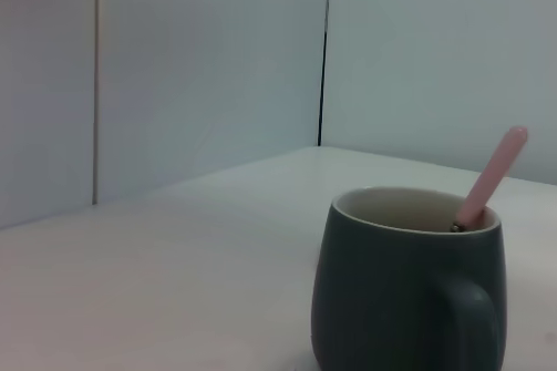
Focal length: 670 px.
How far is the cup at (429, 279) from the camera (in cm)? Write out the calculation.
Real size ≈ 8.5 cm
Edge pixels: (316, 279), (504, 279)
Size in pixels = 504 - 316 = 188 px
Distance = focal length × real size / size in pixels = 670 × 8.5 / 188 = 30.3 cm
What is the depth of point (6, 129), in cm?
53.2
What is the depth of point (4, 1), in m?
0.516
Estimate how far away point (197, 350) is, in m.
0.365
